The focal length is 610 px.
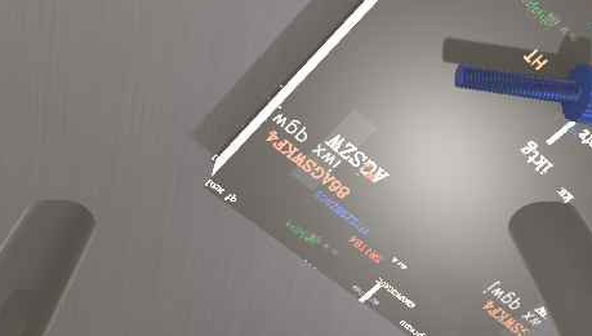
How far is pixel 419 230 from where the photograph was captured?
23.8cm

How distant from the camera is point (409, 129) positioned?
0.217 metres

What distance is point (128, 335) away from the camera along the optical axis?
0.294m

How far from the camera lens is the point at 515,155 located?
22.2 centimetres

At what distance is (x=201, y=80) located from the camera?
23.0 centimetres

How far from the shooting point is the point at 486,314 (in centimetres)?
25.9

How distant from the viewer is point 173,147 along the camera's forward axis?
0.802 ft

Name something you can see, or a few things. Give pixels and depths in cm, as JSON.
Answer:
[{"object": "bolt", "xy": [575, 92], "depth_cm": 19.6}]
